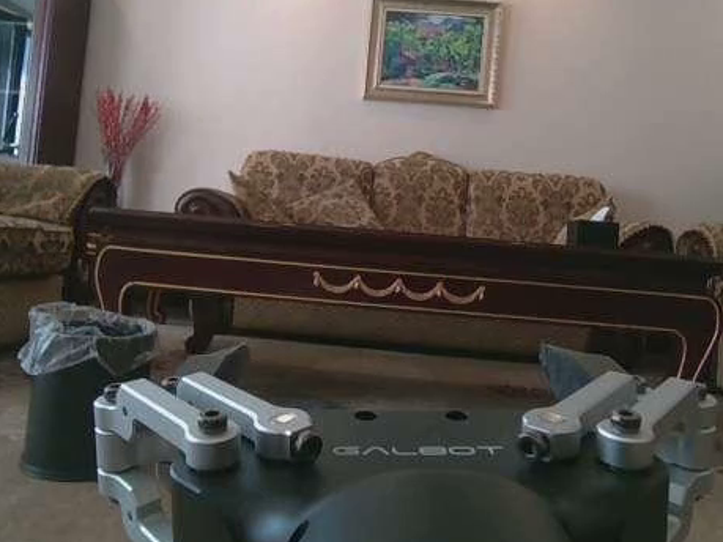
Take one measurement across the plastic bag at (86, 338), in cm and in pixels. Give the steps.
Physical size ≈ 21.8 cm
Opposite edges: (31, 338), (155, 340)
Size in the image = sqrt((155 - 31)^2 + (340 - 338)^2) = 124 px
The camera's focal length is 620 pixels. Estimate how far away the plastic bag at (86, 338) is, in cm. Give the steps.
Depth = focal length * physical size / size in the image = 620 * 21.8 / 124 = 109.0 cm
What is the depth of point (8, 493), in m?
1.03
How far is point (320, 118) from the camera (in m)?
3.81
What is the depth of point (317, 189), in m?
3.43
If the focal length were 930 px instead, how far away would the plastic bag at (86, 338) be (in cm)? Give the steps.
Depth = focal length * physical size / size in the image = 930 * 21.8 / 124 = 163.5 cm
